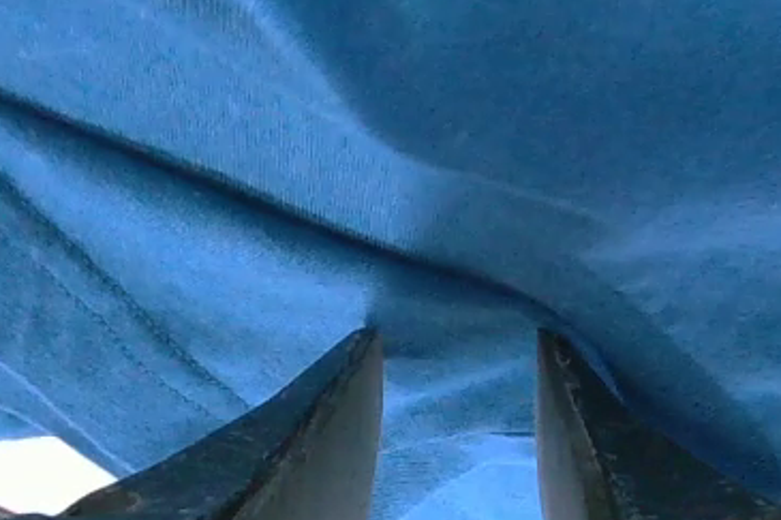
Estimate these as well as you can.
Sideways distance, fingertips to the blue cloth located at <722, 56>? right 2.9 cm
